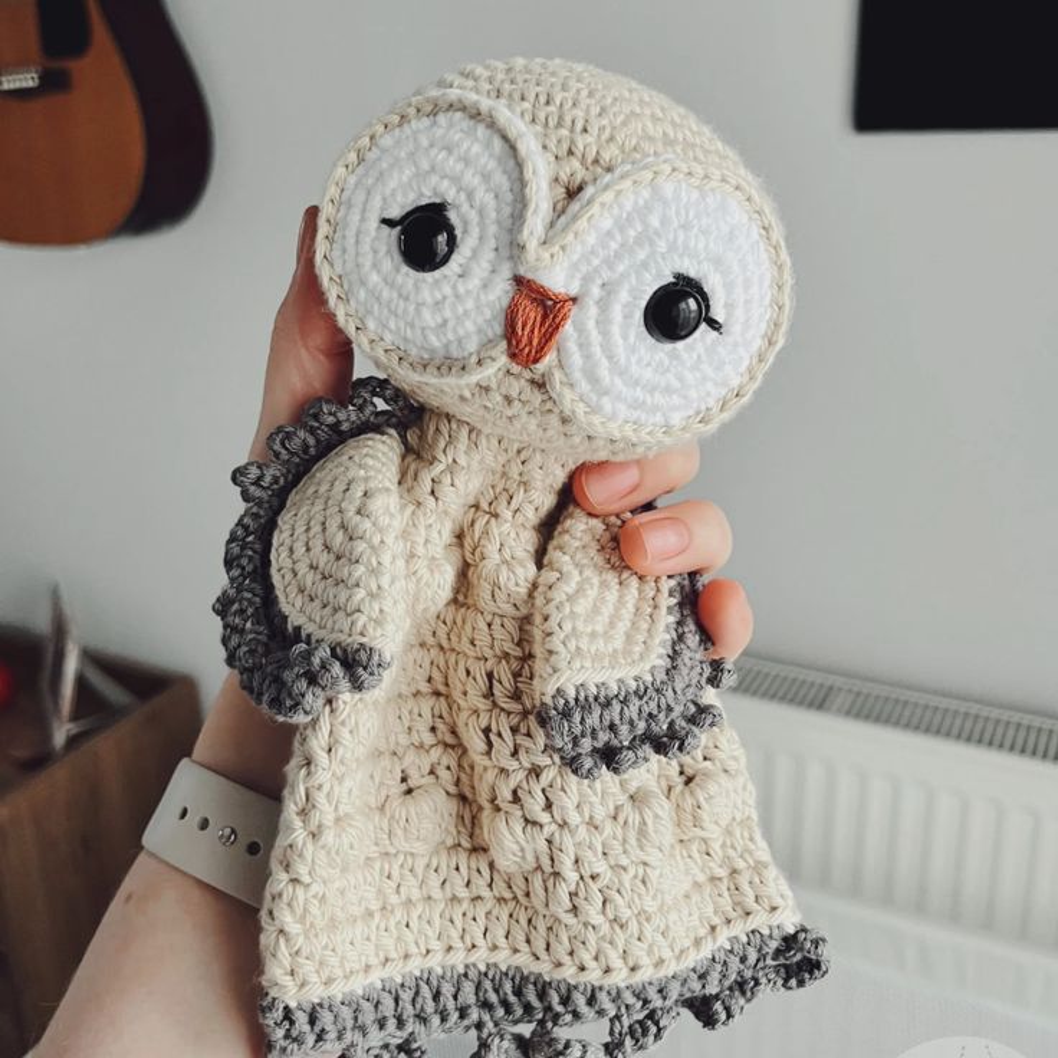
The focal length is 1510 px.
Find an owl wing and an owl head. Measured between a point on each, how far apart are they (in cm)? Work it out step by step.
Owl wing: pixel (316, 554), depth ≈ 37.4 cm
Owl head: pixel (554, 258), depth ≈ 34.4 cm
Difference in the image plane ≈ 8.9 cm
Depth difference = 37.4 - 34.4 = 3.0 cm
Straight-line distance = √(difference in the image plane² + depth difference²) = √(8.9² + 3.0²) = 9.4 cm
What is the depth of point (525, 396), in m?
0.361
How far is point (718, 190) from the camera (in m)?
0.353
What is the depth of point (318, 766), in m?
0.368
